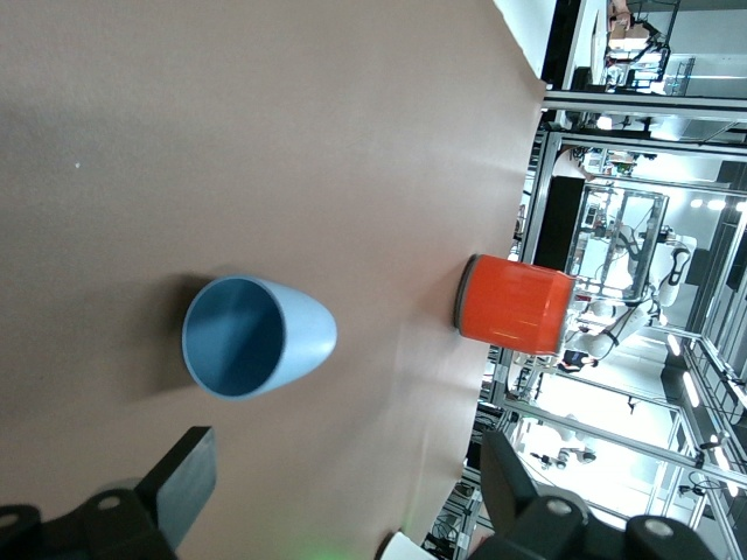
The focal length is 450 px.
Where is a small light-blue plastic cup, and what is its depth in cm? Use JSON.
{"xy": [255, 333], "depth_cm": 33.8}
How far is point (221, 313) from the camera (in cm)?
31.2
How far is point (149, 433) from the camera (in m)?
0.29
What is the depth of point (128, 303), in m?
0.26
